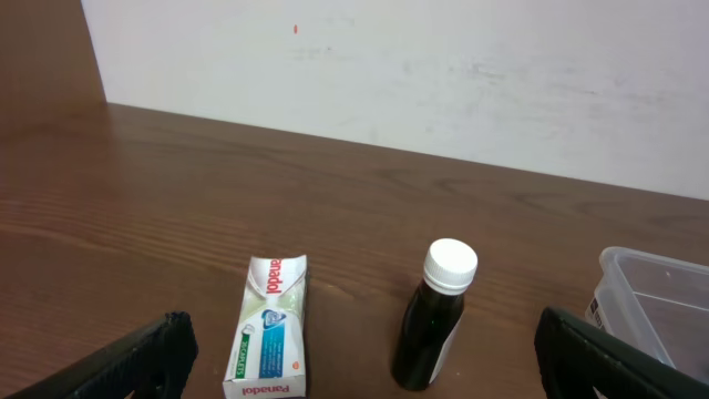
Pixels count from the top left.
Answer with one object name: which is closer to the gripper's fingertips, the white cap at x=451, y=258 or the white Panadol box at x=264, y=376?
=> The white cap
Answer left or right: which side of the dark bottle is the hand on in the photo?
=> Left
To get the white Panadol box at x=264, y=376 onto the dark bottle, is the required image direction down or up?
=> Up
